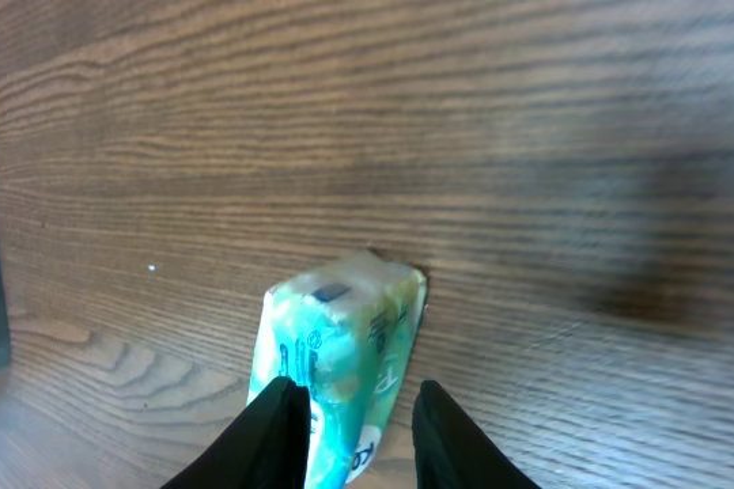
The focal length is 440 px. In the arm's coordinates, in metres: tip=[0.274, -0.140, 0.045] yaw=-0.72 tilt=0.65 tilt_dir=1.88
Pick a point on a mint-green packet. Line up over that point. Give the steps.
Mint-green packet: pixel (341, 314)
Where the gripper would land: (370, 387)
Error right in the picture ≈ -0.006 m
Error up in the picture ≈ 0.017 m
Picture right, in the arm's axes = (cos(yaw), sin(yaw)) = (cos(-0.72), sin(-0.72)) = (0.752, -0.659)
Picture up, in the arm's axes = (-sin(yaw), cos(yaw)) = (0.659, 0.752)
Move = error right × picture right + error up × picture up = -0.006 × (0.752, -0.659) + 0.017 × (0.659, 0.752) = (0.007, 0.017) m
Target = tip + move = (0.274, -0.140) + (0.007, 0.017) = (0.281, -0.123) m
Length of the move = √(0.007² + 0.017²) = 0.018 m
Lined up to begin with (within 0.02 m)? 0.018 < 0.02, so yes
